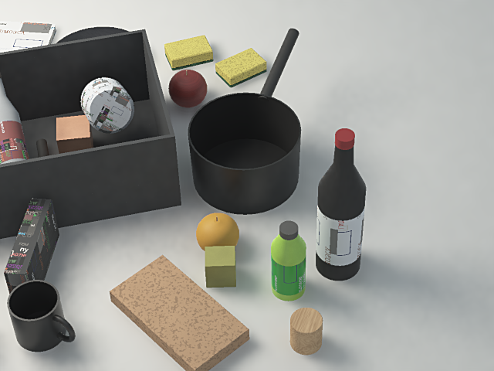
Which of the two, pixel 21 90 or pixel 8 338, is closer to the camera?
pixel 8 338

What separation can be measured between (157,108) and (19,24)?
1.553 ft

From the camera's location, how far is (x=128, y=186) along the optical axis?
6.419 feet

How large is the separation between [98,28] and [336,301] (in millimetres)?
851

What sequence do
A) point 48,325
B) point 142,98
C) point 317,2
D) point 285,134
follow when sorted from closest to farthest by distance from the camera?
point 48,325 < point 285,134 < point 142,98 < point 317,2

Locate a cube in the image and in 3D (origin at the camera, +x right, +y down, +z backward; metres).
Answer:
(73, 134), at (-0.317, -0.094, -2.063)

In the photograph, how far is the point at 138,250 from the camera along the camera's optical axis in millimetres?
1949

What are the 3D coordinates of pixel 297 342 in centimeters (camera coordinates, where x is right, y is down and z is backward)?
(7.9, 24.6, -177.0)

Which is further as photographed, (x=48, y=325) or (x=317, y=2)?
(x=317, y=2)

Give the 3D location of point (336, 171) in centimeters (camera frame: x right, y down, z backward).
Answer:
(13.8, -2.2, -174.1)

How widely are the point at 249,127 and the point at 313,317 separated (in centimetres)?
47.6

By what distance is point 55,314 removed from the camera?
1769mm

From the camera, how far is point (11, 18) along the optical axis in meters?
2.413

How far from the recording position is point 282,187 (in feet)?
6.511

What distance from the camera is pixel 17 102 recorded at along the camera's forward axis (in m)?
2.145

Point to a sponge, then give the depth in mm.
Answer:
(241, 67), 2241 mm

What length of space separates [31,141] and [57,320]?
49.5cm

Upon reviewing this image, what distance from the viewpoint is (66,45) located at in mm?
2078

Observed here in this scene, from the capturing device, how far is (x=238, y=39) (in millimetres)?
2345
